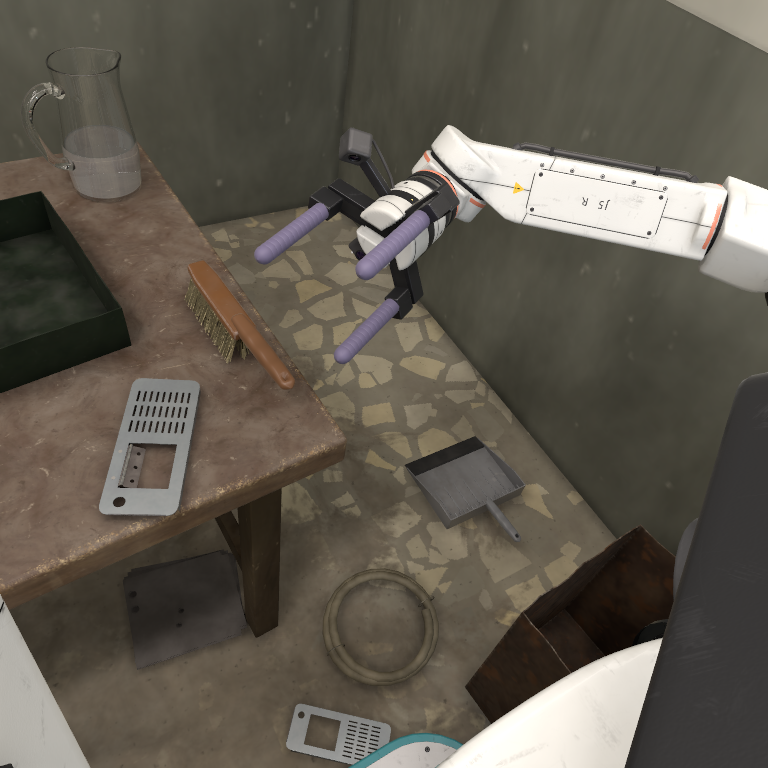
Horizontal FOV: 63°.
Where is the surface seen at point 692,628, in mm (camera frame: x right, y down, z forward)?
(58, 46, 119)

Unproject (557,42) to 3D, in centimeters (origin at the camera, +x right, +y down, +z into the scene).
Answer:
(37.2, -73.2, 135.2)

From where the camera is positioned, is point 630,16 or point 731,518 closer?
point 731,518

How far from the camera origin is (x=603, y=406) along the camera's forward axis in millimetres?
1557

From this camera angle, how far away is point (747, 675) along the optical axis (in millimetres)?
106

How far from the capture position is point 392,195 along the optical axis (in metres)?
0.60

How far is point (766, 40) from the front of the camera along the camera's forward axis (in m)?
1.00

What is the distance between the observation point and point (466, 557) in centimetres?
156.6

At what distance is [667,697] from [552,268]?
1.54 m

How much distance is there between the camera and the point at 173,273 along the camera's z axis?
3.212ft

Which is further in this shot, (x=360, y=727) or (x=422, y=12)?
(x=422, y=12)

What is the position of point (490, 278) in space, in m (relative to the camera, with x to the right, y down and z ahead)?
(0.304, -0.301, 1.799)

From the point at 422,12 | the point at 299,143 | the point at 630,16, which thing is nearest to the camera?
the point at 630,16

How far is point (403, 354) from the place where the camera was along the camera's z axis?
6.571 ft

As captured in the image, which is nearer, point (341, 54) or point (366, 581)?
point (366, 581)

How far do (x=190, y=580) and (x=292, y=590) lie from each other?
9.07 inches

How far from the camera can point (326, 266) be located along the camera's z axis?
7.350ft

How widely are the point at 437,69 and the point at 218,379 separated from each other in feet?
4.20

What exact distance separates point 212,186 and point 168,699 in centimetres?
162.8

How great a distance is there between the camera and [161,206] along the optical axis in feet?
3.57

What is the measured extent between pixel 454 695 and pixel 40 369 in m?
1.05

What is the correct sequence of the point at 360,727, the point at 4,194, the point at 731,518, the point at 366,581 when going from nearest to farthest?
the point at 731,518 < the point at 4,194 < the point at 360,727 < the point at 366,581

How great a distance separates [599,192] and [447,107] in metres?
1.24
